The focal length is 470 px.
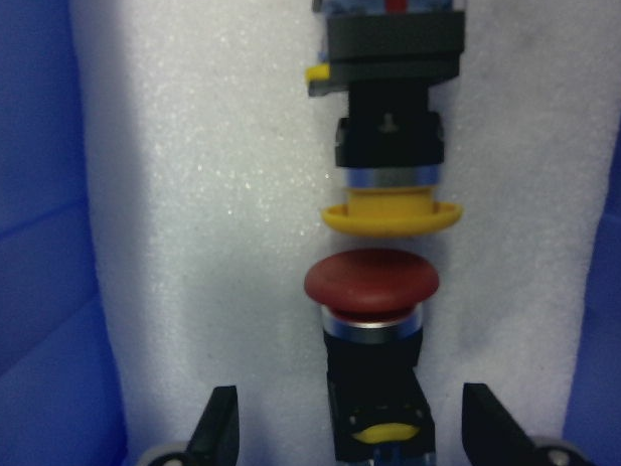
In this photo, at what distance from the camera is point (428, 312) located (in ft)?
0.531

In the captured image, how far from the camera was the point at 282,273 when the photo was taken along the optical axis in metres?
0.156

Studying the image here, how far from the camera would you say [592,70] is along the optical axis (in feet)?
0.470

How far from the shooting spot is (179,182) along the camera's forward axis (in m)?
0.147

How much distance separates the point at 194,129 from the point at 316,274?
0.058 meters

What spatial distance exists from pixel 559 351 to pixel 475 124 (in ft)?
0.290

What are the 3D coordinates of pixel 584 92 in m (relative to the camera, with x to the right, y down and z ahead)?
(0.085, -0.044, 0.145)

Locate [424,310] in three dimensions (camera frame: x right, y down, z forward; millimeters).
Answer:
(39, 27, 162)

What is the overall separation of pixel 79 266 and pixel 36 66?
0.192 ft

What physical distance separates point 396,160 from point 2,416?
0.115 m

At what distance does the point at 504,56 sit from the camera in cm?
14.2

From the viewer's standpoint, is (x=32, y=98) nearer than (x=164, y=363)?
Yes

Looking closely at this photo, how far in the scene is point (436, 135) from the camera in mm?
121

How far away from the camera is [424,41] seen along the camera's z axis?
11.1cm

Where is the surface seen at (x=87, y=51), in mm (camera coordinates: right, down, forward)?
(-66, -53, 138)

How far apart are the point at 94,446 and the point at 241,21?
14.7cm

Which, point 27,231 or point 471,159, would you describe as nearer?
point 27,231

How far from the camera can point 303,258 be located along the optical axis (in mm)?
155

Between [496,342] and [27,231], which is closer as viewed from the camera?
[27,231]

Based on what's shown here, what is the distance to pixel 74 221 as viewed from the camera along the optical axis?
0.469ft

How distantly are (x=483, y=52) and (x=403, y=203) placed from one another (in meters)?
0.059
